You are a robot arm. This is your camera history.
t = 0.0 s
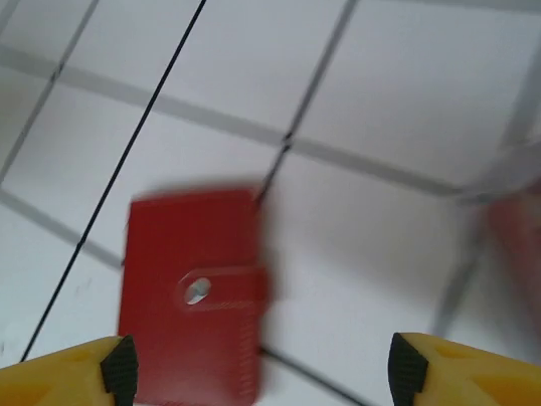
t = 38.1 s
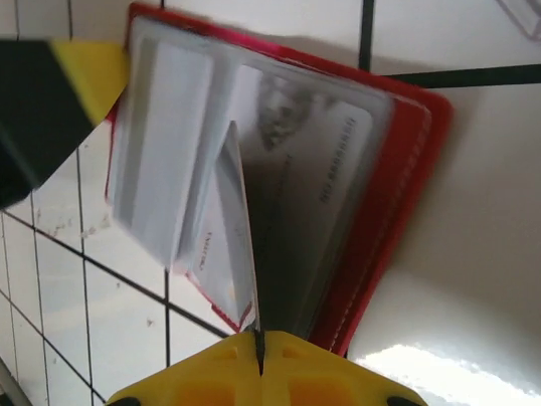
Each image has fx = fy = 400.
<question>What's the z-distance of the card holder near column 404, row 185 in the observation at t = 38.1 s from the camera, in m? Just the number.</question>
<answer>0.11</answer>
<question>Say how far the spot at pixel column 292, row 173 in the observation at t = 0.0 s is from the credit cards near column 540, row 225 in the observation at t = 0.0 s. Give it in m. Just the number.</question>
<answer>0.11</answer>
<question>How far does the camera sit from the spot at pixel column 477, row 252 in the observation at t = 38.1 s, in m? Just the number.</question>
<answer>0.10</answer>
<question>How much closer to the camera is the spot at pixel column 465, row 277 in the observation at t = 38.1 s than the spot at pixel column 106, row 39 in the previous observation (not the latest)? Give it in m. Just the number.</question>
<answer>0.19</answer>
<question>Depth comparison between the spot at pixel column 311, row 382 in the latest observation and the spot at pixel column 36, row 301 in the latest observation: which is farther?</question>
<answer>spot at pixel column 36, row 301 in the latest observation</answer>
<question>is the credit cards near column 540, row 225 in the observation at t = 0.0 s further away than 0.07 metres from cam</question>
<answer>Yes.</answer>
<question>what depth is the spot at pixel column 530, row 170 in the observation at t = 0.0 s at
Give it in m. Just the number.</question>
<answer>0.17</answer>
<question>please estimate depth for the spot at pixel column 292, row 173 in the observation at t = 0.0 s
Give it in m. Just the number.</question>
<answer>0.21</answer>
